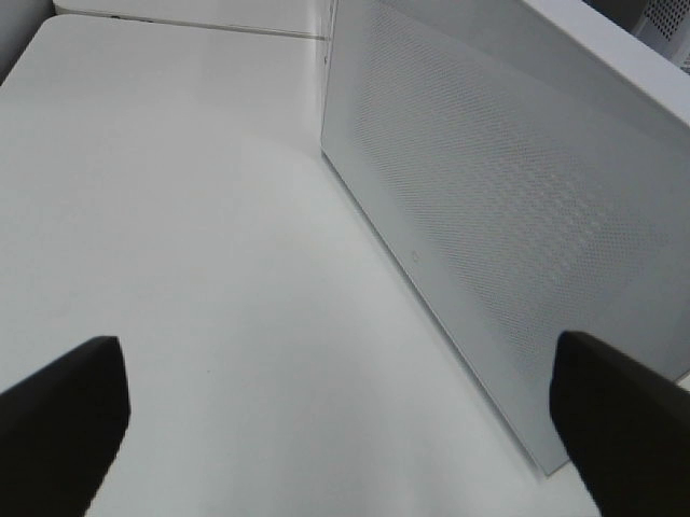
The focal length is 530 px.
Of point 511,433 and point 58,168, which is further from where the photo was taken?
point 58,168

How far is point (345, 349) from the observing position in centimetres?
38.6

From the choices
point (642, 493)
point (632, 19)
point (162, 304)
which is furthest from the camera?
point (632, 19)

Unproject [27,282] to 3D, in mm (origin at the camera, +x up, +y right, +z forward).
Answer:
(-36, -235, 400)

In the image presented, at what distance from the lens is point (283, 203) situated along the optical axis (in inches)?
18.76

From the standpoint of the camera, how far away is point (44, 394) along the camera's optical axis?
9.0 cm

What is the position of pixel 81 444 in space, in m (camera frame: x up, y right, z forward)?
(-0.039, -0.049, 0.101)

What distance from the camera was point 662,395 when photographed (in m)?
0.09

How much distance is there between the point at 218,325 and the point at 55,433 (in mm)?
302

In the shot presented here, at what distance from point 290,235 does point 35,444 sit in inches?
14.47

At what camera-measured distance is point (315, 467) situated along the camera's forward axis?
33.1 centimetres

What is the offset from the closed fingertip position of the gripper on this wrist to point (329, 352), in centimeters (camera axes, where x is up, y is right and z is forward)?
(-5.3, -1.0, 26.2)

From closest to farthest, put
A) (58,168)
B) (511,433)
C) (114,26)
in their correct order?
(511,433) < (58,168) < (114,26)

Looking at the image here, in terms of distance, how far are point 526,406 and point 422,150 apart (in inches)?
6.99

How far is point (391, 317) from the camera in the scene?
408 mm

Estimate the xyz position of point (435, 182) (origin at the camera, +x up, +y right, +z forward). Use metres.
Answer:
(0.035, 0.062, 0.356)

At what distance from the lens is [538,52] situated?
24.7 cm

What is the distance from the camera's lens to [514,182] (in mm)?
287

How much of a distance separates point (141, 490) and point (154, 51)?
18.90 inches

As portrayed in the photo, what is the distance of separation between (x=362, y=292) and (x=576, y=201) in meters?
0.20

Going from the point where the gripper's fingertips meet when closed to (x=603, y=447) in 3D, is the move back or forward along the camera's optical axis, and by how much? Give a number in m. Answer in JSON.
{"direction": "back", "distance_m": 0.018}

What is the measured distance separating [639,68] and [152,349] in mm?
331

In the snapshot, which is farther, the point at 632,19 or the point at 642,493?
the point at 632,19

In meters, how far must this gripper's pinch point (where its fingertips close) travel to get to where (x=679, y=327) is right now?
0.17

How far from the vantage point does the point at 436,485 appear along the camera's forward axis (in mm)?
331

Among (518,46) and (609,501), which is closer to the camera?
(609,501)

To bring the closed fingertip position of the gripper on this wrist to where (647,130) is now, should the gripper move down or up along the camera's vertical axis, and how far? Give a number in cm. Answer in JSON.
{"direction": "up", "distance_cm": 7.2}
